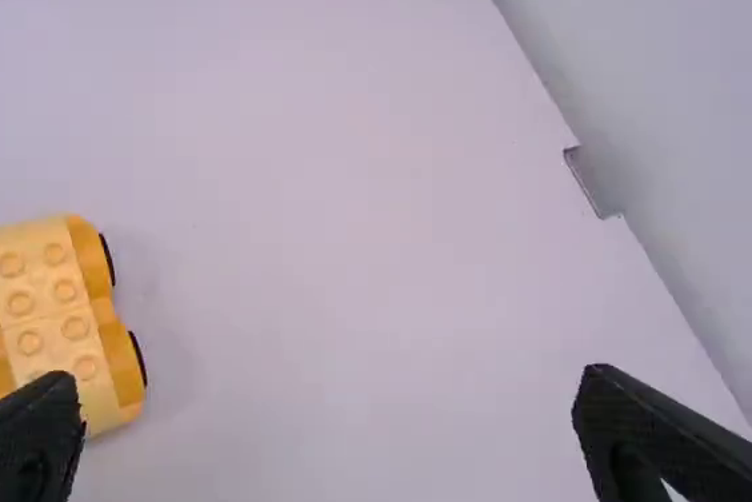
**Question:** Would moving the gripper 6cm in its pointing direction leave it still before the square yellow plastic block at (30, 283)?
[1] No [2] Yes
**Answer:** 2

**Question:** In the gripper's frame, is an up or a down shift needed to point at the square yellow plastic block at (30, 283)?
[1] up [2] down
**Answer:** 2

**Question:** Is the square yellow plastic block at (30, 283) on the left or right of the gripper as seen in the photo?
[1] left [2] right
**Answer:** 1

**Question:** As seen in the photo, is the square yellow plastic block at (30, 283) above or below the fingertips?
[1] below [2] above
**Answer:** 2

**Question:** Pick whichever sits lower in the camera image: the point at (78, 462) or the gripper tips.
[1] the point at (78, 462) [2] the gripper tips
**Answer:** 1

